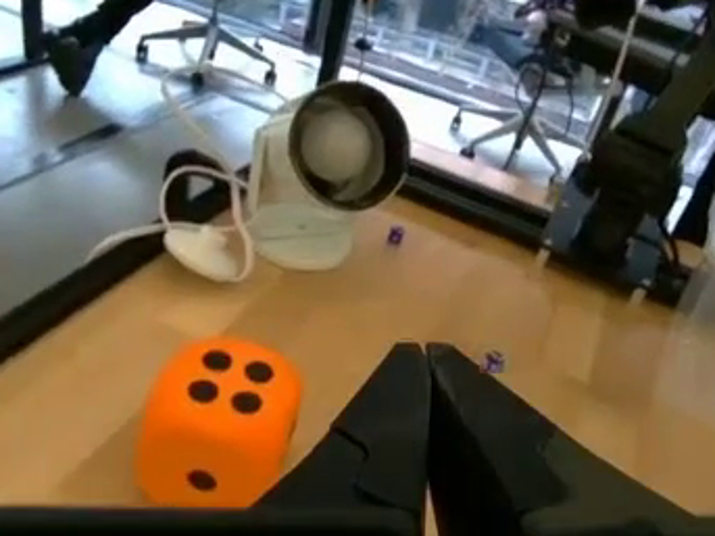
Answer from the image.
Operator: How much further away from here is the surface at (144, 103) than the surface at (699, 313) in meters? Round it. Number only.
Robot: 2.5
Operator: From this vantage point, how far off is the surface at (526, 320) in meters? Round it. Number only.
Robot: 0.6
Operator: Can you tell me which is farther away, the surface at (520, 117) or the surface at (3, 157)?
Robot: surface at (520, 117)
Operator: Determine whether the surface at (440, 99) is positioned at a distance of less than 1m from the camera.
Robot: no
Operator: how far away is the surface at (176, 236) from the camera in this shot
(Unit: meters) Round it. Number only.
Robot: 0.6
